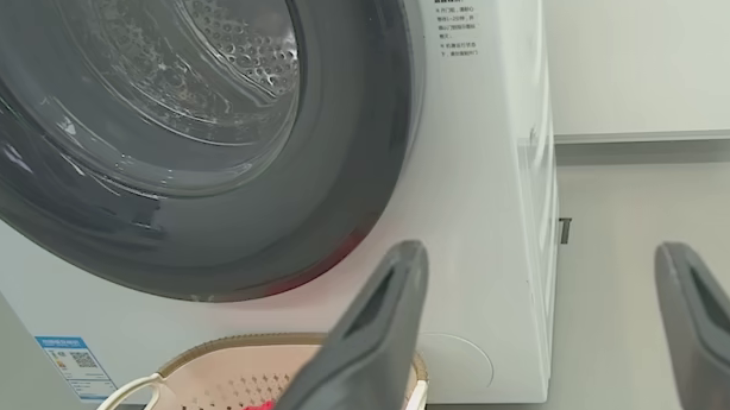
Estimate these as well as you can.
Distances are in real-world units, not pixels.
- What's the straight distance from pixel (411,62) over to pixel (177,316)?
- roughly 39.5cm
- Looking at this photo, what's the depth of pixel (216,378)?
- roughly 65.7cm
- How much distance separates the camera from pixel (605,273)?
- roughly 81.8cm
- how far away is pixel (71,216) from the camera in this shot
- roughly 58.7cm
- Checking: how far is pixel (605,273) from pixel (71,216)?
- roughly 65.3cm
